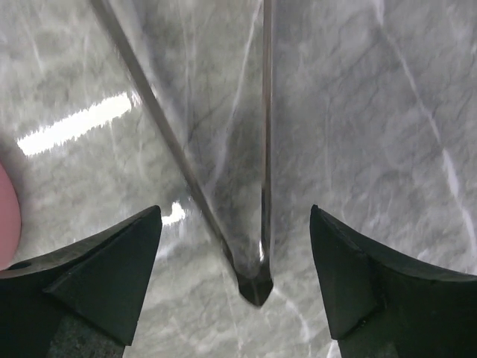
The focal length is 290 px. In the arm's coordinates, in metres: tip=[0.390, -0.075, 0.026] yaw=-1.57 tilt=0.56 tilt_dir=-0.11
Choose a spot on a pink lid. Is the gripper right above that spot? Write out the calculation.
Pink lid: at (12, 231)
Going straight down, the gripper lands at: (232, 201)
Error right in the image ≈ -0.115 m
Error up in the image ≈ -0.010 m
Image right, in the arm's axes = (cos(yaw), sin(yaw)) = (cos(-1.57), sin(-1.57)) = (0.001, -1.000)
Image up, in the arm's axes = (-sin(yaw), cos(yaw)) = (1.000, 0.001)
Move = error right * image right + error up * image up = -0.115 * (0.001, -1.000) + (-0.010) * (1.000, 0.001) = (-0.010, 0.115) m
New position = tip + move = (0.390, -0.075) + (-0.010, 0.115) = (0.380, 0.040) m
Length of the move = sqrt((-0.010)^2 + 0.115^2) = 0.115 m
Lined up (within 0.02 m)? 0.115 >= 0.02, so no
